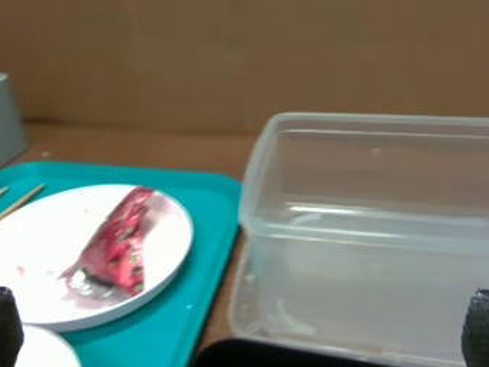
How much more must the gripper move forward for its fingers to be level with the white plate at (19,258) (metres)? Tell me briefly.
Something like 0.249 m.
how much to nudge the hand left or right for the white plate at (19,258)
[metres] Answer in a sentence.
It comes to 0.192 m to the left.
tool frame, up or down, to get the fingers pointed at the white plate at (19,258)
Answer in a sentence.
Go down.
